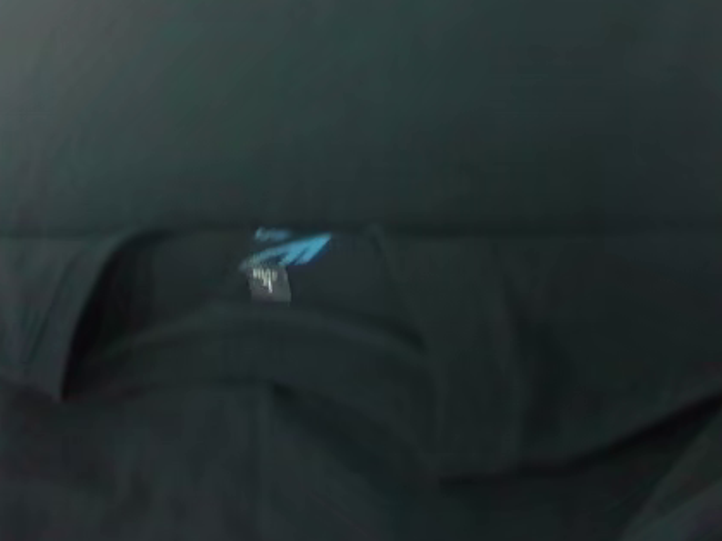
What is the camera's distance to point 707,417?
270 mm

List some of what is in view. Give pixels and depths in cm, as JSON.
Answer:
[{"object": "small woven blue neck label", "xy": [285, 254], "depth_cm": 37.9}]

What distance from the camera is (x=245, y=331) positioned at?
0.373 m

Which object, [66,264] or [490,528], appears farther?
[66,264]

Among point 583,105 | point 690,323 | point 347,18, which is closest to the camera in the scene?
point 690,323

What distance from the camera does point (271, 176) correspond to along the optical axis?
40.1 centimetres

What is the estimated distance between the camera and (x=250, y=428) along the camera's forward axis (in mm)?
354

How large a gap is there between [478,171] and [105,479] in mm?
173

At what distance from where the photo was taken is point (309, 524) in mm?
324

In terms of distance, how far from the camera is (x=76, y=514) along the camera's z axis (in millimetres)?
383

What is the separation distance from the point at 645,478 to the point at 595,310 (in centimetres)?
5.1

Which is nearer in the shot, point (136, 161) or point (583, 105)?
point (583, 105)

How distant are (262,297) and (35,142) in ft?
0.618

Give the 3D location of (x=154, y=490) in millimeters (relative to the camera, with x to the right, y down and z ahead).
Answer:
(-71, 76, 367)

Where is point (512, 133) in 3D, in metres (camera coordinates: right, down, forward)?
(0.050, -0.045, 0.343)

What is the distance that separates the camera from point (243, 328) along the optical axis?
37.5 cm

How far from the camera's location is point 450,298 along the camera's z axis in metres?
0.329

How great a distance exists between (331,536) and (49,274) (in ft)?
0.643
